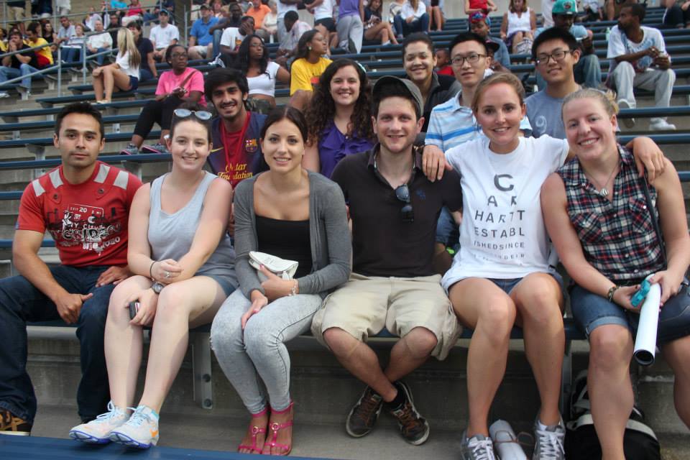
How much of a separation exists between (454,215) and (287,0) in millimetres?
6519

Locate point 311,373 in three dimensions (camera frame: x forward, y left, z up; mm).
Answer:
(2174, 133, -572)

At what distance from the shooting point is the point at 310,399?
218 cm

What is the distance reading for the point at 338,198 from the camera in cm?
214

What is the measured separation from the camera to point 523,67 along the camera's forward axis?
18.4 ft

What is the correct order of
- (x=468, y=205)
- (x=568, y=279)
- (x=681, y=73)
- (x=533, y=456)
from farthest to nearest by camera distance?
(x=681, y=73) → (x=568, y=279) → (x=468, y=205) → (x=533, y=456)

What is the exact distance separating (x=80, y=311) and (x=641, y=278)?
2.05 m

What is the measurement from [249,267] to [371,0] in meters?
7.47

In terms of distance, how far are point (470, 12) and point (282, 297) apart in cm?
699

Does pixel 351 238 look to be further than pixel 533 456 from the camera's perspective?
Yes

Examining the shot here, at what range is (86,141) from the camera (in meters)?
2.38

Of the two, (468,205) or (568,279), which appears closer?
(468,205)

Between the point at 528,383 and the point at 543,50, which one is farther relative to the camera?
the point at 543,50

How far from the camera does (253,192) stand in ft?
7.34

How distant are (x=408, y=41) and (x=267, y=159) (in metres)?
1.51

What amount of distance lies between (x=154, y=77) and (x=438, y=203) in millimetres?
6196

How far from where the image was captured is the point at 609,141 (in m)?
1.91

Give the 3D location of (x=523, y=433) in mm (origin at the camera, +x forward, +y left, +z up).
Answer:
(1891, -620, -705)

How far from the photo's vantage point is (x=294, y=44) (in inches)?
281

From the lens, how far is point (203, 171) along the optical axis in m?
2.41

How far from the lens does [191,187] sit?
2.33m

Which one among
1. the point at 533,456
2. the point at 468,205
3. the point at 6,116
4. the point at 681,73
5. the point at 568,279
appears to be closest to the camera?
the point at 533,456

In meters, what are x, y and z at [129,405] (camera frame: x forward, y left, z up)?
(1.91, 0.76, -0.62)
